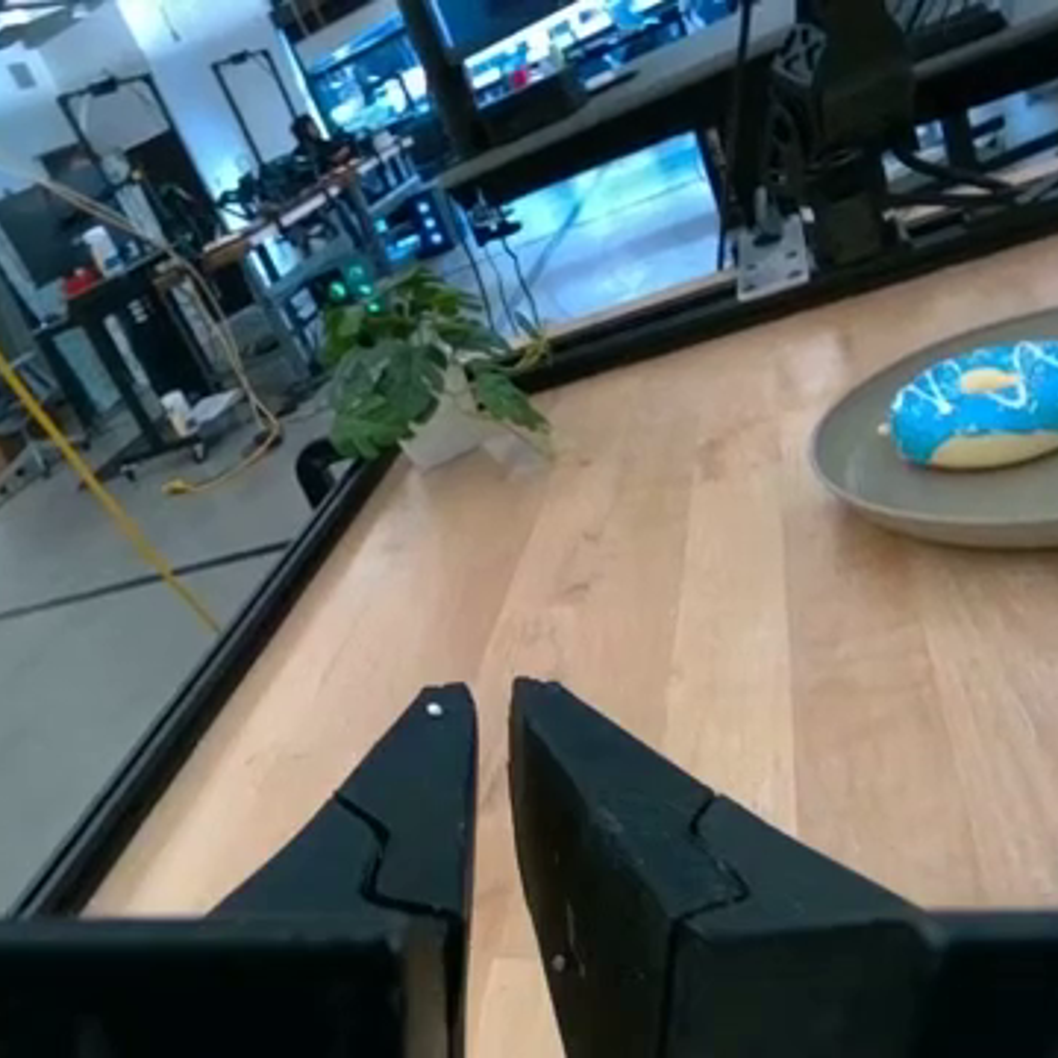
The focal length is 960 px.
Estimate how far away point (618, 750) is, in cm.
8.3
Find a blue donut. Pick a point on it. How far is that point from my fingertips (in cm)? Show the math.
Where the fingertips would meet: at (481, 704), depth ≈ 11.0 cm
Blue donut: at (1003, 401), depth ≈ 39.3 cm
Forward = object depth − fingertip depth = 39.3 − 11.0 = 28.3 cm
Right of the fingertips ≈ 24.4 cm
Down from the fingertips ≈ -7.6 cm
Straight-line distance = √(forward² + right² + down²) = √(28.3² + 24.4² + (-7.6)²) = 38.1 cm
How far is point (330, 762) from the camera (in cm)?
44.7
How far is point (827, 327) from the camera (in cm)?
63.4
